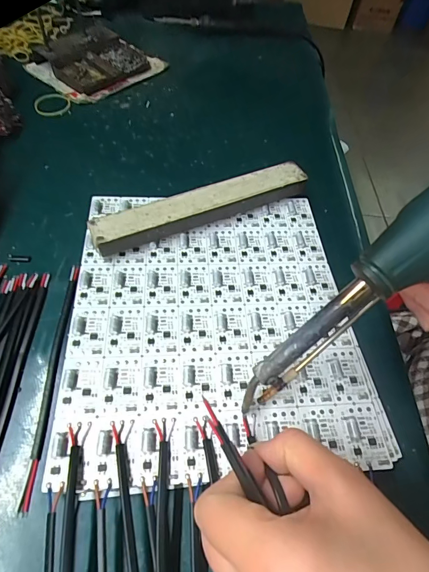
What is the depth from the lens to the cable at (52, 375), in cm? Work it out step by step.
Edge pixels: (75, 266), (23, 514)
Physical size across the view ~ 18.0 cm
Apparent size = sqrt((75 - 23)**2 + (514 - 266)**2) = 253 px
Focal length ~ 370 px
Depth = focal length * physical size / apparent size = 370 * 18.0 / 253 = 26.3 cm
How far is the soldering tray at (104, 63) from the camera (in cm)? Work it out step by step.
Edge pixels: (24, 68), (167, 64)
Physical size across the view ~ 19.4 cm
Apparent size = sqrt((167 - 24)**2 + (68 - 64)**2) = 143 px
Depth = focal length * physical size / apparent size = 370 * 19.4 / 143 = 50.2 cm
